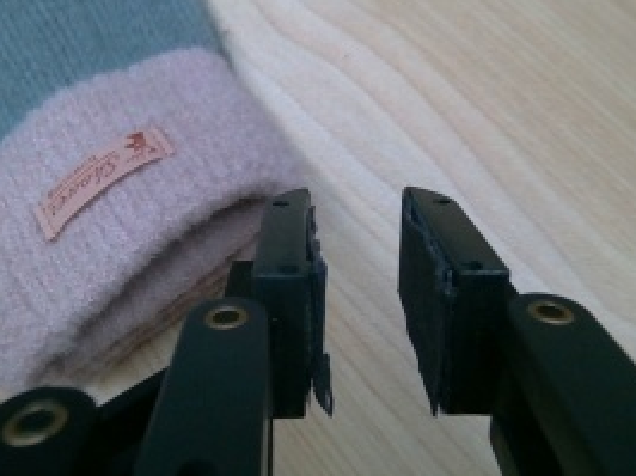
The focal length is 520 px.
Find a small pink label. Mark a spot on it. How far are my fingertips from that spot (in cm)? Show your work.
Where the fingertips would meet: at (353, 226), depth ~ 11.2 cm
Small pink label: at (142, 147), depth ~ 11.3 cm
Forward = object depth - fingertip depth = 11.3 - 11.2 = 0.1 cm
Right of the fingertips ~ -4.6 cm
Down from the fingertips ~ -1.7 cm
Straight-line distance = sqrt(forward**2 + right**2 + down**2) = sqrt(0.1**2 + (-4.6)**2 + (-1.7)**2) = 4.9 cm
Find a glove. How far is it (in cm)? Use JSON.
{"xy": [46, 123], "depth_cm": 11.8}
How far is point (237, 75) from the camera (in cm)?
16.7
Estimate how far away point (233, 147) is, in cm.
10.8
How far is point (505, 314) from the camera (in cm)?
7.1
